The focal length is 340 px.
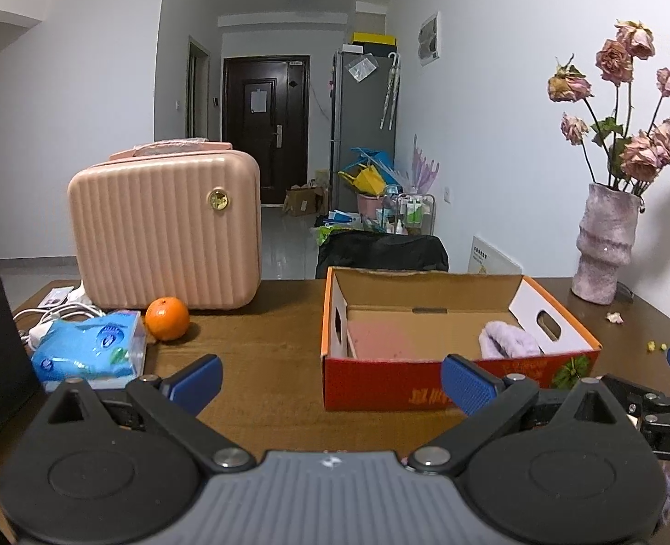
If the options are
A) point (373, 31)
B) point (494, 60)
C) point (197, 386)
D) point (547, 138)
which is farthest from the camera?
point (373, 31)

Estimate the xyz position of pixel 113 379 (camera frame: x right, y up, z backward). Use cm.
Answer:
(-24.7, -11.9, -31.2)

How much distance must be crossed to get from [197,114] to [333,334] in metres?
3.972

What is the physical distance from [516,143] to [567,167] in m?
0.337

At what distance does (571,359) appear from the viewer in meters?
0.310

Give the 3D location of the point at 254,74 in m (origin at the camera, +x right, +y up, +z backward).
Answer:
(-1.087, 2.694, -4.051)

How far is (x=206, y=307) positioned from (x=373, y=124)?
277.1 centimetres

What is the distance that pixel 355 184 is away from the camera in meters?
2.753

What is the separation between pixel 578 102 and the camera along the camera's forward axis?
778 mm

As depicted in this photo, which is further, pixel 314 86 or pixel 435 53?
pixel 314 86

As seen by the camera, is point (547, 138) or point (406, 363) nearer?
point (406, 363)

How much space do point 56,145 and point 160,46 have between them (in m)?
1.228

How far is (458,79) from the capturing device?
5.265 ft

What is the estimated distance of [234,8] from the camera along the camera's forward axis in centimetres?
322.8

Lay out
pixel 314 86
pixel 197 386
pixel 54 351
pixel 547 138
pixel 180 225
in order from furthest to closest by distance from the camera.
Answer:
1. pixel 314 86
2. pixel 547 138
3. pixel 180 225
4. pixel 54 351
5. pixel 197 386

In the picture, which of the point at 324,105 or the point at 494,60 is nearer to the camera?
the point at 494,60

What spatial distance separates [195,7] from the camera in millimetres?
2550

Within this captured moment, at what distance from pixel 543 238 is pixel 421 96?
1604 millimetres

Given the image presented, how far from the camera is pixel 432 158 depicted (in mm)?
2097

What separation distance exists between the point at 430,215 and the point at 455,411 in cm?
187.9

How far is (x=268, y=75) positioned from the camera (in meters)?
4.082

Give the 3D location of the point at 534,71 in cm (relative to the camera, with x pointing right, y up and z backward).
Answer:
(74.8, 75.2, -96.7)

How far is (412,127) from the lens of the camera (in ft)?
8.057
